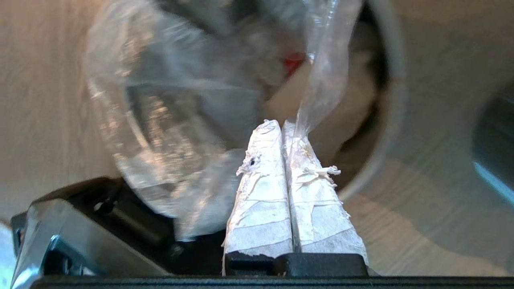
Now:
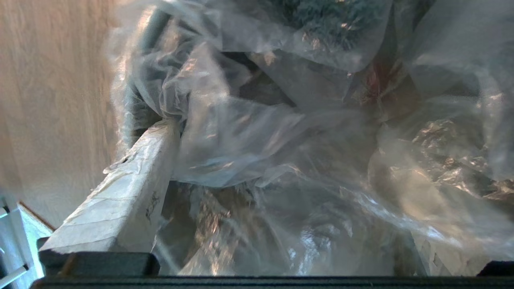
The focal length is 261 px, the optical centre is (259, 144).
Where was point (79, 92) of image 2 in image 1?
[54, 86]
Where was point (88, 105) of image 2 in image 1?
[63, 97]
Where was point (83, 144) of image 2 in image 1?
[56, 135]
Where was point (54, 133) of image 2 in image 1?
[25, 126]
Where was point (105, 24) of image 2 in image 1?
[83, 23]
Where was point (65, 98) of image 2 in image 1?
[39, 92]
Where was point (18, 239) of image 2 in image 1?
out of view
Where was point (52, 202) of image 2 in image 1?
[17, 200]
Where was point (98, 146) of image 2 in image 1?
[72, 137]
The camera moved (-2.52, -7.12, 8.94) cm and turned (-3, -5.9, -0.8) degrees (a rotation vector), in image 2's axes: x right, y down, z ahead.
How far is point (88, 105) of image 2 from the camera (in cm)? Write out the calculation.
Match in image 1: (63, 97)
Lens distortion: small
With the camera's turn undone = (63, 97) rotated by (3, 5.9, 0.8) degrees = (101, 84)
Parallax in y = 84 − 105 = -21 px
Pixels from centre = 84 − 144 = -60 px
Depth = (focal length × move down − pixels from centre × move ahead) ÷ parallax = (261 × (-7.12) − (-60) × 8.94) ÷ (-21) = (-1858.32 − (-536.4)) ÷ (-21) = -1321.92 ÷ (-21) = 62.9 cm
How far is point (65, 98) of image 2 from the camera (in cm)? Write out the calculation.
Match in image 1: (39, 92)
Lens distortion: small
With the camera's turn undone = (39, 92) rotated by (3, 5.9, 0.8) degrees = (80, 79)
Parallax in y = 79 − 98 = -19 px
Pixels from centre = 79 − 144 = -65 px
Depth = (focal length × move down − pixels from centre × move ahead) ÷ parallax = (261 × (-7.12) − (-65) × 8.94) ÷ (-19) = (-1858.32 − (-581.1)) ÷ (-19) = -1277.22 ÷ (-19) = 67.2 cm
